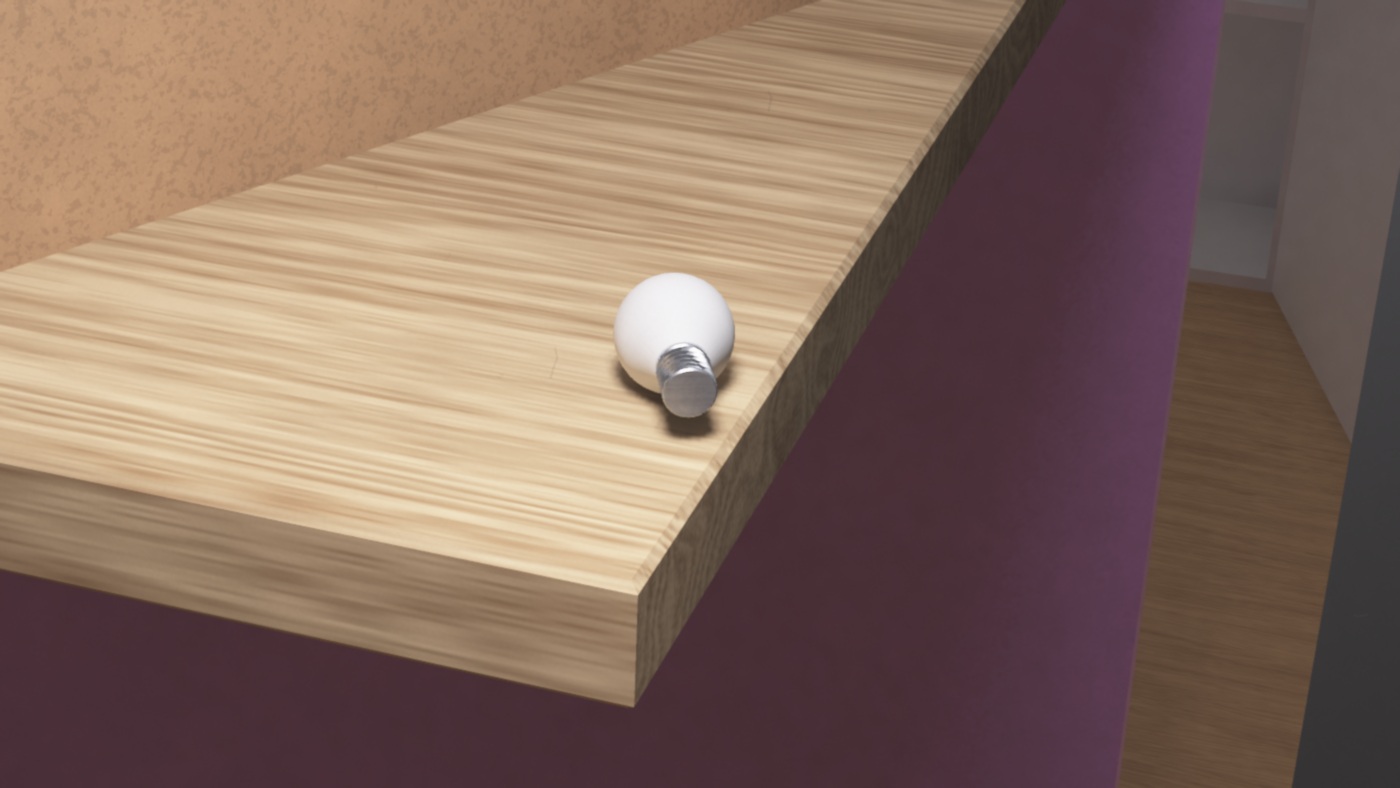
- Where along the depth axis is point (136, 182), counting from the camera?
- Approximately 65.0 cm
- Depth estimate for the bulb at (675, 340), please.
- Approximately 57.0 cm
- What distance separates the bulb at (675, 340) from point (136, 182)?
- Approximately 15.7 cm
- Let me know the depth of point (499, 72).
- Approximately 72.6 cm
